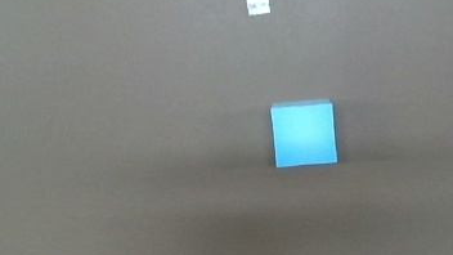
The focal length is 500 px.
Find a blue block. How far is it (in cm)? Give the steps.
Position in the image: (303, 124)
Opposite edges: (301, 102), (306, 164)
Apparent size = √((306 - 301)² + (164 - 102)²) = 62 px
True size ≈ 6.4 cm
Depth = focal length · true size / apparent size = 500 · 6.4 / 62 = 51.6 cm
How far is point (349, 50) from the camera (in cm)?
52.8
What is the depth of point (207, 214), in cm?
55.6
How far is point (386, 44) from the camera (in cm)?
52.4
